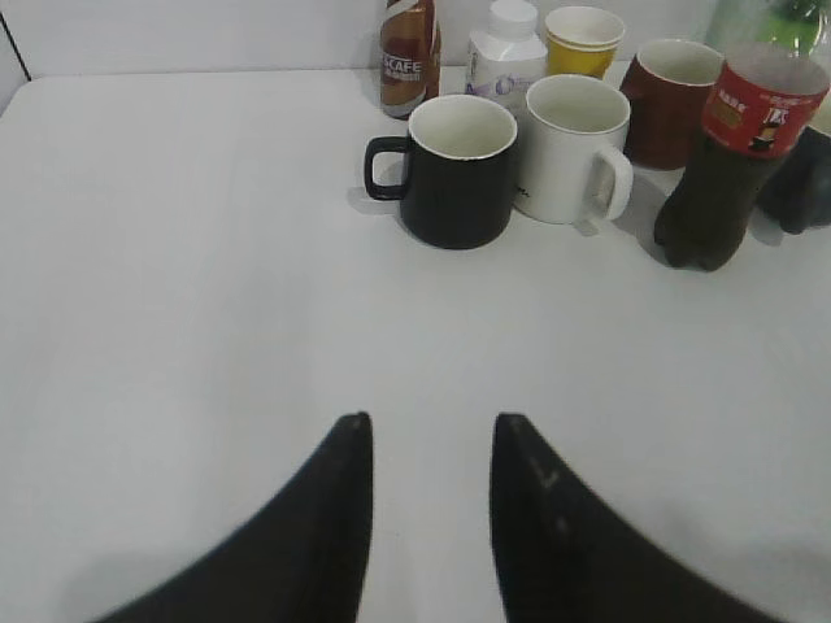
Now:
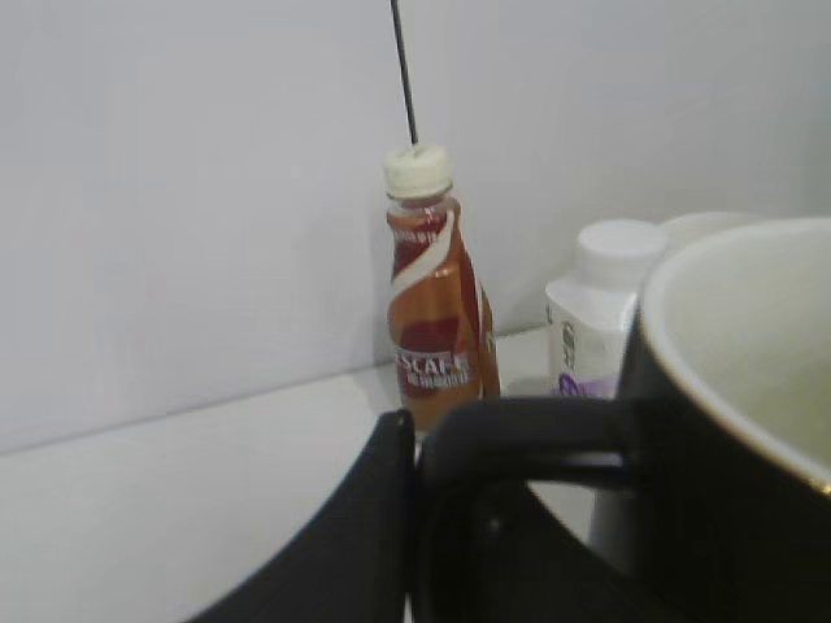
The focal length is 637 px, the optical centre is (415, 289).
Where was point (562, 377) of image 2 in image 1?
[468, 85]
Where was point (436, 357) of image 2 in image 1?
[403, 61]
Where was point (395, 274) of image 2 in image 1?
[389, 5]
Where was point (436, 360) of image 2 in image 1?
[403, 63]
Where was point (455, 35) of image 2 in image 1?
out of view
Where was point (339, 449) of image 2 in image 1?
[339, 109]
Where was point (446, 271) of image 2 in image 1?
[417, 10]
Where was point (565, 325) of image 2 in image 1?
[474, 55]
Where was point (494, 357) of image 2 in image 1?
[437, 69]
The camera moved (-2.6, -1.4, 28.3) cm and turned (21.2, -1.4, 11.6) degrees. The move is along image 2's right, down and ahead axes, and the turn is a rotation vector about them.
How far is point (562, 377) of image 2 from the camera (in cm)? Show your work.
Same point in image 1: (468, 85)
Lens distortion: small
Without the rotation = (468, 85) rotated by (-21.2, 1.4, -11.6) degrees = (464, 318)
Parallax in x = 464 − 562 = -98 px
Pixels from centre = 464 − 415 = 49 px
Depth = (focal length × move right − pixels from centre × move ahead) ÷ parallax = (637 × (-2.6) − 49 × 28.3) ÷ (-98) = (-1656.2 − 1386.7) ÷ (-98) = -3042.9 ÷ (-98) = 31.1 cm
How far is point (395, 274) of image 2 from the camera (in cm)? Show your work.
Same point in image 1: (389, 5)
Lens distortion: small
Without the rotation = (389, 5) rotated by (-21.2, 1.4, -11.6) degrees = (377, 265)
Parallax in x = 377 − 395 = -18 px
Pixels from centre = 377 − 415 = -38 px
Depth = (focal length × move right − pixels from centre × move ahead) ÷ parallax = (637 × (-2.6) − (-38) × 28.3) ÷ (-18) = (-1656.2 − (-1075.4)) ÷ (-18) = -580.8 ÷ (-18) = 32.3 cm
